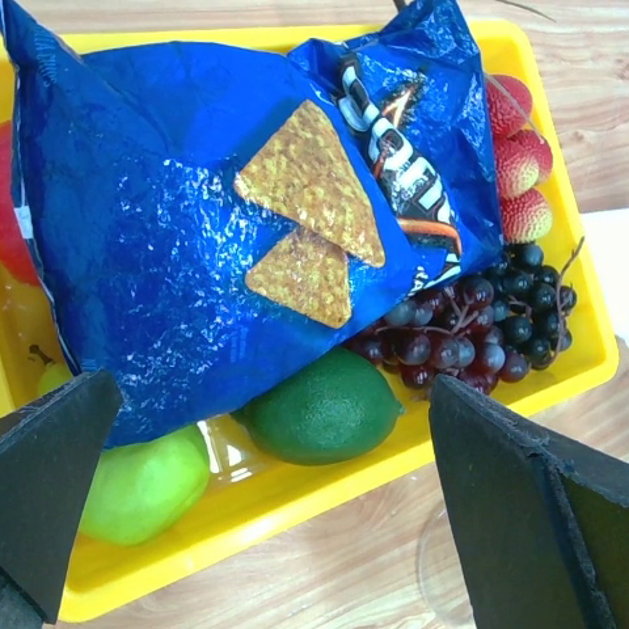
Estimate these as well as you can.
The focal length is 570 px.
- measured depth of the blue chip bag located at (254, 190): 0.212 m
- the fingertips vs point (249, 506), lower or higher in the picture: higher
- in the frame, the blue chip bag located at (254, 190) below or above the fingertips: above
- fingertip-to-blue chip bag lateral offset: left: 0.005 m
